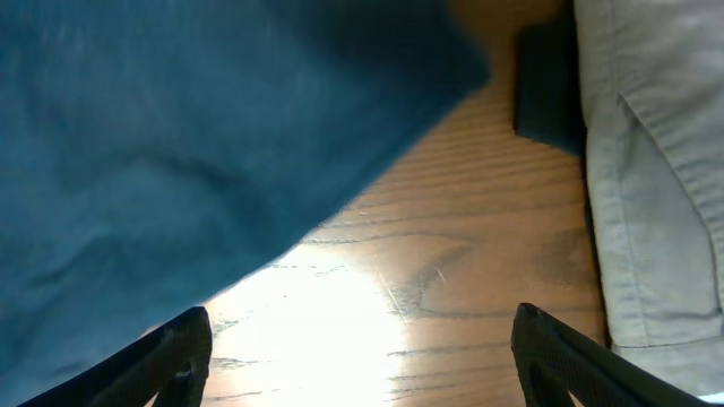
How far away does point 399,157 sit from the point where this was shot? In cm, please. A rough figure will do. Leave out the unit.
22
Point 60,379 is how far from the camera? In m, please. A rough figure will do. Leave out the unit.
0.23
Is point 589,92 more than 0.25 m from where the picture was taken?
no
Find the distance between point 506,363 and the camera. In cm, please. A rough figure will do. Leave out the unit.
24
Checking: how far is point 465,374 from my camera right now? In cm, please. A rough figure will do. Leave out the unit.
24
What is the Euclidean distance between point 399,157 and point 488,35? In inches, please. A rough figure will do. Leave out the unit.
3
